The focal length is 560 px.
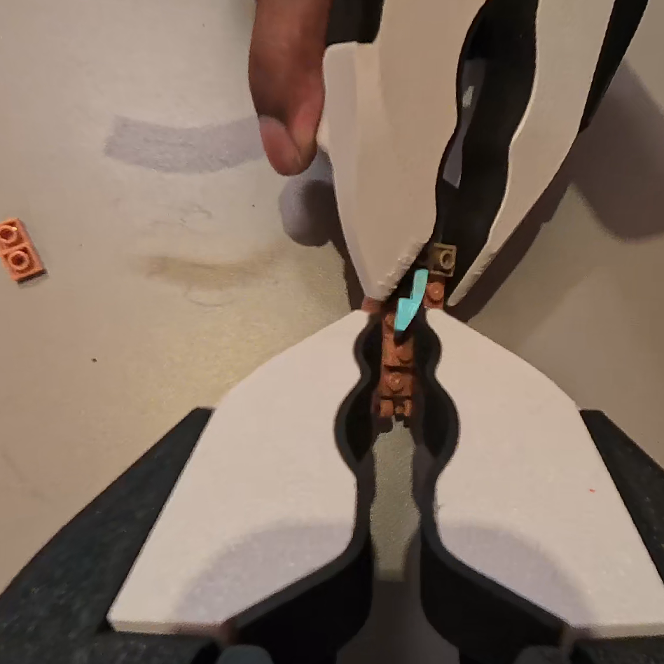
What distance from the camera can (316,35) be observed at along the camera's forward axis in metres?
0.127

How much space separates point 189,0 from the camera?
198mm

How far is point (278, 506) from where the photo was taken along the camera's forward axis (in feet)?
0.252

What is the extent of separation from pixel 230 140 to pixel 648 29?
6.34 inches

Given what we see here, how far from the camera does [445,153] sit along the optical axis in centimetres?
12.2

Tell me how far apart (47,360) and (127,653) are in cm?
11.6

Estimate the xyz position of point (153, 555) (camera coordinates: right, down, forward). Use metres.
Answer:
(-0.021, 0.028, 0.072)

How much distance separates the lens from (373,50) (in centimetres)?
10.8

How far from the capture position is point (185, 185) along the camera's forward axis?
0.178 meters

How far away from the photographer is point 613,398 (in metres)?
0.163

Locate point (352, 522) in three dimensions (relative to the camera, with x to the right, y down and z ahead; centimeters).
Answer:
(0.3, 2.5, 7.3)

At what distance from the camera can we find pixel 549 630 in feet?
0.191

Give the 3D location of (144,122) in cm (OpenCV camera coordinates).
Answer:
(-5.5, -6.3, 18.4)

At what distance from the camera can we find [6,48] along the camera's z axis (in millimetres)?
189
